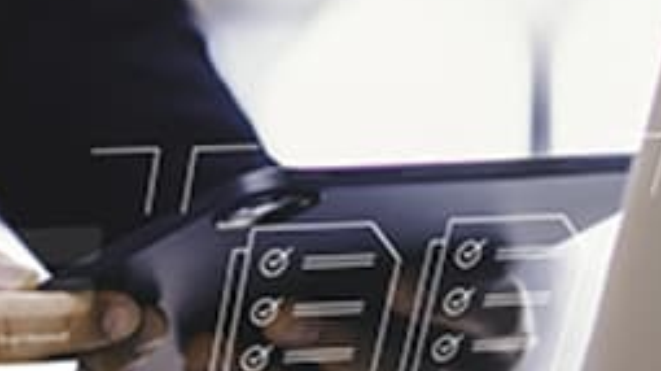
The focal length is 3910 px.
**Need depth of the black tablet from the camera.**
Around 1.31 m.

**From where this photo was taken, how far away is point [55, 73]?**
Around 1.32 m.

**Find the distance between point [563, 302] and the camera.**
Around 1.34 m.

**Is point [602, 107] more than 1 m from where the picture was taken?**
Yes.

**how far apart point [55, 73] and the black tablet at [361, 297]**
Around 0.13 m.

**How far from point [330, 71] is point [602, 107]?**
Around 0.12 m.

**Work out how far point [330, 71] is from the camera's viewpoint.**
Around 1.35 m.

